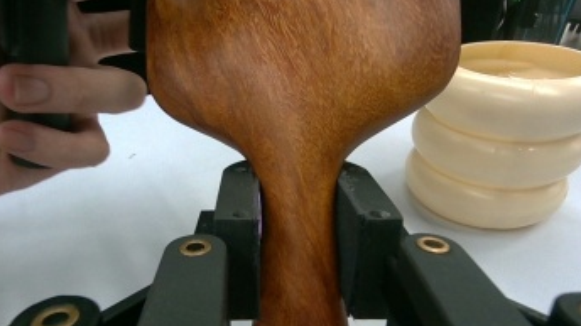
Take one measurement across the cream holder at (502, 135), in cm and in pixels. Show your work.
Physical size ≈ 12.7 cm
Opposite edges: (458, 221), (548, 44)
Size in pixels = √((548 - 458)² + (221 - 44)²) = 199 px
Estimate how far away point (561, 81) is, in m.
0.192
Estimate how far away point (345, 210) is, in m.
0.087
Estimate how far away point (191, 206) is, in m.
0.288
